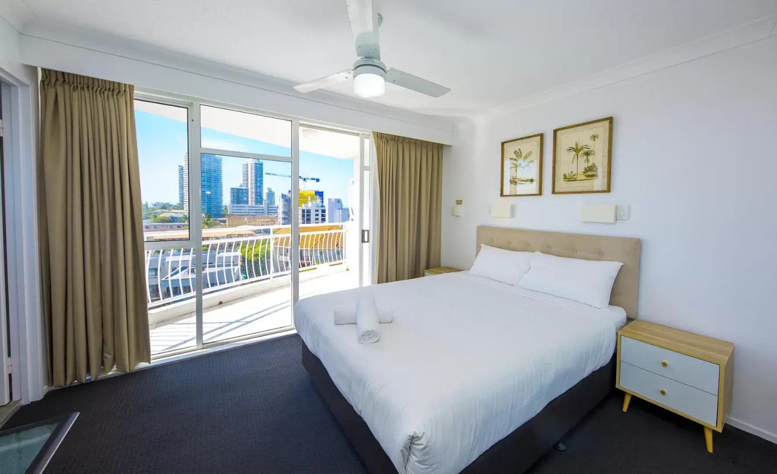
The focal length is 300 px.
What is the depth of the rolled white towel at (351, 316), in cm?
198.9
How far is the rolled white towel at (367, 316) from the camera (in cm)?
177.8
